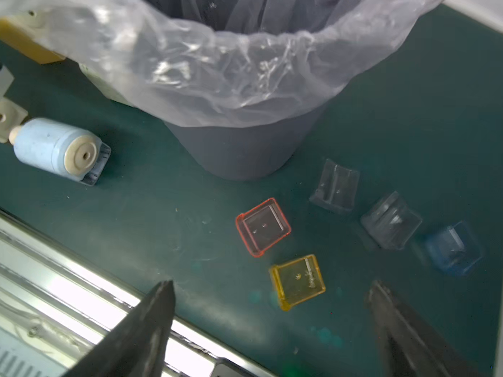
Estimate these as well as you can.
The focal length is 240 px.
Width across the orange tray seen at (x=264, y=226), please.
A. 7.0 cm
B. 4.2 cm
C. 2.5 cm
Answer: A. 7.0 cm
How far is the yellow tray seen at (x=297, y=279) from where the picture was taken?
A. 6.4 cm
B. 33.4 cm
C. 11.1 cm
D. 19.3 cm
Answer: B. 33.4 cm
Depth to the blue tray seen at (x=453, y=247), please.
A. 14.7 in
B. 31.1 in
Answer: A. 14.7 in
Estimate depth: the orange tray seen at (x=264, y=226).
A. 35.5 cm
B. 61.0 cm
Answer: A. 35.5 cm
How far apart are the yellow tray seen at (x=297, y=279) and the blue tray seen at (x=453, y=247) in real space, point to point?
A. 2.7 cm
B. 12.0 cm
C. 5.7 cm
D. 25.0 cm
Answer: D. 25.0 cm
